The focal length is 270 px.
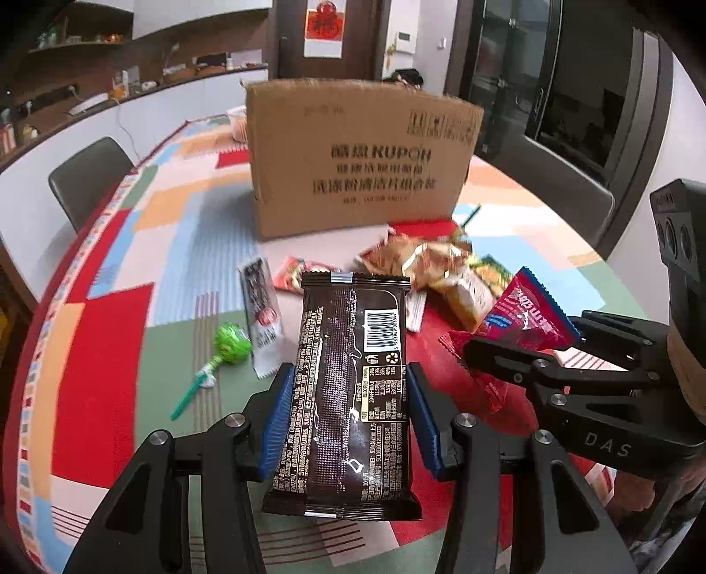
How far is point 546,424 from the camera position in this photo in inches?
2.88

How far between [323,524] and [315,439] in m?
0.062

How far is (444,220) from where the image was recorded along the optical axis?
315mm

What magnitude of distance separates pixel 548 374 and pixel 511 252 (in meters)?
0.248

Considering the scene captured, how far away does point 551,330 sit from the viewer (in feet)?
0.399

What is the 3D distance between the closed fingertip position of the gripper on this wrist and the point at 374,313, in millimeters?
31

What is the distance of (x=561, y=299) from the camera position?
243 millimetres

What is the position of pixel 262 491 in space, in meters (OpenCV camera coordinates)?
(-0.049, 0.106, 0.117)

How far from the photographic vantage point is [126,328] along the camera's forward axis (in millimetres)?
173

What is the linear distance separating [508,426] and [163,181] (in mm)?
582

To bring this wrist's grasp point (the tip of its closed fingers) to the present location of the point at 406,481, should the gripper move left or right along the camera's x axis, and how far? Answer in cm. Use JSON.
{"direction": "right", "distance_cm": 2.2}

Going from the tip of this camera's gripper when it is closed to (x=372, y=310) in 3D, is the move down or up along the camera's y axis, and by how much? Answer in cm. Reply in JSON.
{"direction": "up", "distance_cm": 3.0}

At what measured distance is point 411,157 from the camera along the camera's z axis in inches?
9.18

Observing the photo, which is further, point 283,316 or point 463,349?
point 283,316

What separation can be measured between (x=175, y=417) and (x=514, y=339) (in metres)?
0.210

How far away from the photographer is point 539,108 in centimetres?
91.3

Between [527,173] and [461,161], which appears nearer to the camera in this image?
[461,161]

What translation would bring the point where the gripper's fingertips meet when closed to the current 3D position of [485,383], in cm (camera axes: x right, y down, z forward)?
(7.8, 1.3, 0.6)

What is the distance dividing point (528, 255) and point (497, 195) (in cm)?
18.1

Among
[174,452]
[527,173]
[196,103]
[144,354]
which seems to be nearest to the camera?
[174,452]

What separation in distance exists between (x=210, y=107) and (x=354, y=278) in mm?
2049

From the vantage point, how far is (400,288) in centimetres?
14.2

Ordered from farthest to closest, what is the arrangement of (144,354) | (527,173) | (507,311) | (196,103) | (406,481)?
(196,103) → (527,173) → (144,354) → (507,311) → (406,481)

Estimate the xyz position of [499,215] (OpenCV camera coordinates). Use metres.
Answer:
(0.229, -0.130, 0.356)

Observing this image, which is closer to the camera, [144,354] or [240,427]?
[240,427]

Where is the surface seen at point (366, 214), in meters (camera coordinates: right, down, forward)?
(0.018, -0.089, 0.273)

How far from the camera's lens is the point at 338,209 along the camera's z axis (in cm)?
25.7
